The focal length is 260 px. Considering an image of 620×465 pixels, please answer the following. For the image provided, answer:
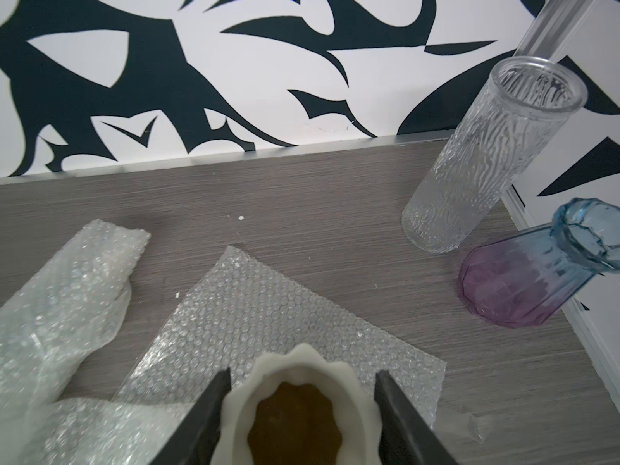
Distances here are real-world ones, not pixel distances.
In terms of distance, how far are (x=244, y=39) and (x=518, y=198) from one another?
17.17 inches

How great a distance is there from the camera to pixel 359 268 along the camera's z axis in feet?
1.11

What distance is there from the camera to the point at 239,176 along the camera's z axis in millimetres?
419

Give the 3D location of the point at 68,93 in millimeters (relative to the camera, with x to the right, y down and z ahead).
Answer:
(-330, -176, 350)

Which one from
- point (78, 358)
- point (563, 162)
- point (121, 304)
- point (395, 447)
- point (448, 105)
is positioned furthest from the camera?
point (448, 105)

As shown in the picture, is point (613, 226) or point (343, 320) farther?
point (343, 320)

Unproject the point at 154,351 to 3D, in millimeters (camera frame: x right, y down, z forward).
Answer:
(-175, 125, 290)

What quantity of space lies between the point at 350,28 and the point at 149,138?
33.9 centimetres

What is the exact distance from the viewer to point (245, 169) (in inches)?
16.74

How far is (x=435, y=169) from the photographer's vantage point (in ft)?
0.93

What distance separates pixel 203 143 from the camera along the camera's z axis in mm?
439

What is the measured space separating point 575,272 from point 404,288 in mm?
152

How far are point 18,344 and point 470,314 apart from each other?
45.9 cm

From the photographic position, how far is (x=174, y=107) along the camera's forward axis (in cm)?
38.7

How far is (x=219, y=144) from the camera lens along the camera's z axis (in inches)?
17.51

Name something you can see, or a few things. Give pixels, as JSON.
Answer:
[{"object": "cream ribbed vase", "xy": [297, 403]}, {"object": "clear textured glass vase", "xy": [490, 153]}, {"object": "blue-and-purple glass vase", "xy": [550, 273]}]

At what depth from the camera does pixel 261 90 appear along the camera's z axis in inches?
15.13

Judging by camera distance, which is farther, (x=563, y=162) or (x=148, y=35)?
(x=563, y=162)
